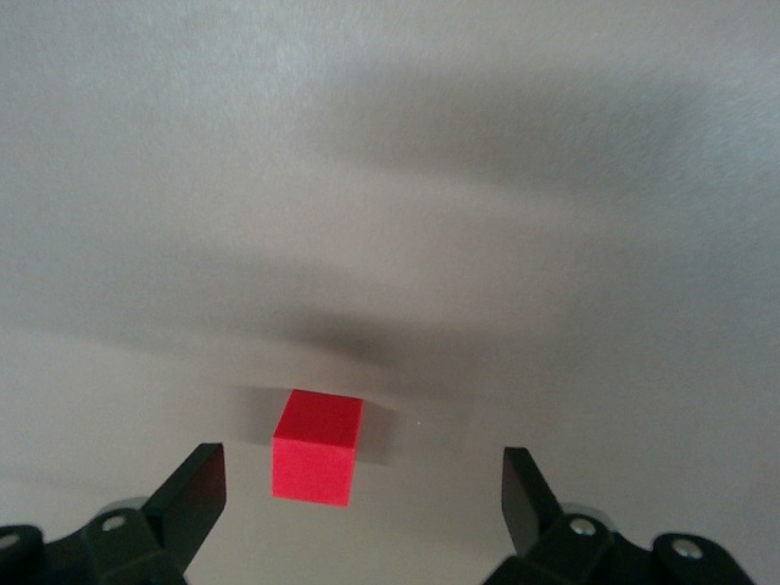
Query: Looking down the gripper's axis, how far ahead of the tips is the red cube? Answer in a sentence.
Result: Counting only the direction the gripper points, the red cube is ahead of the jaw tips by 3.2 centimeters.
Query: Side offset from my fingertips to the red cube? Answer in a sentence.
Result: The arm's lateral step to align the jaws with the red cube is 2.2 centimeters left.
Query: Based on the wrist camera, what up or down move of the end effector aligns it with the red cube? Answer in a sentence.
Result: In gripper coordinates, the vertical delta from the gripper's pointing axis to the red cube is 0.2 centimeters up.
